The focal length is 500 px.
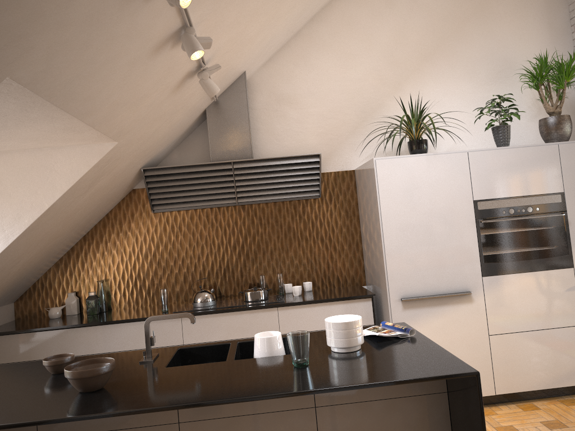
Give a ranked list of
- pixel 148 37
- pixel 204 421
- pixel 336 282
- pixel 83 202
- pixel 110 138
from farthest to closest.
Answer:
pixel 336 282
pixel 83 202
pixel 110 138
pixel 148 37
pixel 204 421

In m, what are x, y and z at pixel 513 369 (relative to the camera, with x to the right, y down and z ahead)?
(1.74, 1.35, 3.83)

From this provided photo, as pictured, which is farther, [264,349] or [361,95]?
[361,95]

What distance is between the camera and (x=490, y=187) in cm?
391

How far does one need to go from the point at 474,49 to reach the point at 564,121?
43.4 inches

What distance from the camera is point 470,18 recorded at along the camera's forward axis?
190 inches

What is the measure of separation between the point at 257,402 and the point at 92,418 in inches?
27.3

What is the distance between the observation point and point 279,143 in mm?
4640

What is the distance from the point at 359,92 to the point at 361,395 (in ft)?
10.3

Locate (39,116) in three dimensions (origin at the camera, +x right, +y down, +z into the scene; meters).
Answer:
(-1.23, -0.39, 2.46)

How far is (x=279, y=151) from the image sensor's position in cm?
463

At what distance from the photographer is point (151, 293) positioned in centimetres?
449

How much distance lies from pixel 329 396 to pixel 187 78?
222 cm

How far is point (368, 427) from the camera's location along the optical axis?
87.0 inches

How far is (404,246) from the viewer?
385cm

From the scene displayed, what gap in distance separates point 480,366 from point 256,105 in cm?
291

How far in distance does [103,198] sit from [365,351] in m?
2.61

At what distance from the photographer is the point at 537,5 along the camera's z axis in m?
4.86

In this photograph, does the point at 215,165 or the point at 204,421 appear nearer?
the point at 204,421

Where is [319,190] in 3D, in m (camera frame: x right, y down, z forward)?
(0.29, -0.04, 4.55)

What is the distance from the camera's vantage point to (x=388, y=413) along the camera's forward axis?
2219 millimetres

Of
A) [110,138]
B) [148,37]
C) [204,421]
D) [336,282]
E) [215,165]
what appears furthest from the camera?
[336,282]
